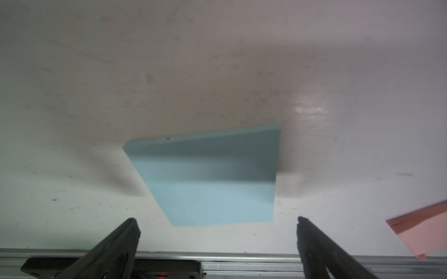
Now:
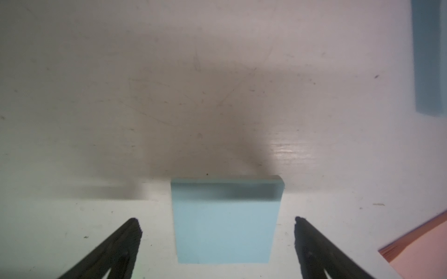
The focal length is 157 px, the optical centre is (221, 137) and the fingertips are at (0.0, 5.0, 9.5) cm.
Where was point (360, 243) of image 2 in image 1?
[367, 214]
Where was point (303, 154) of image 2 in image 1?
[311, 106]
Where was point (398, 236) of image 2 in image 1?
[413, 209]
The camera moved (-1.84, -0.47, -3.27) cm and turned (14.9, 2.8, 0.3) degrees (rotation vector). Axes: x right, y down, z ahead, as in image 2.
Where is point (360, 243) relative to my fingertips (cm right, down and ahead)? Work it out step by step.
Match in image 1: (367, 214)
Lens distortion: small
Corrected for the turn = (367, 214) rotated by (-14.9, -2.8, -0.3) degrees = (378, 267)
Disparity in y = 267 - 243 = 24 px
Pixels from centre = 267 - 137 = 130 px
Depth = (focal length × move down - pixels from centre × move ahead) / disparity = (157 × (-0.47) - 130 × (-3.27)) / 24 = (-73.79 - (-425.1)) / 24 = 351.31 / 24 = 14.6 cm
Right of the camera ≈ 13.0 cm
Down from the camera ≈ 9.2 cm
Offset = (right, down, depth) - fingertips = (13.0, 9.2, 14.6) - (0.0, 5.0, 9.5) = (13.0, 4.2, 5.1) cm
Between the fingers? no
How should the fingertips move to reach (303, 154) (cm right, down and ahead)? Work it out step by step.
Match in image 1: (311, 106)
Lens distortion: small
Corrected for the turn = (311, 106) rotated by (-14.9, -2.8, -0.3) degrees = (300, 147)
Disparity in y = 147 - 154 = -7 px, too small to triangulate
Depth by eye ≈ 10.3 cm
Right of the camera = (x - centre x) × depth / focal length = (303 - 221) × 10.3 / 157 = 5.4 cm
Down from the camera = (y - centre y) × depth / focal length = (154 - 137) × 10.3 / 157 = 1.1 cm
Offset = (right, down, depth) - fingertips = (5.4, 1.1, 10.3) - (0.0, 5.0, 9.5) = (5.4, -3.9, 0.8) cm
Between the fingers? no
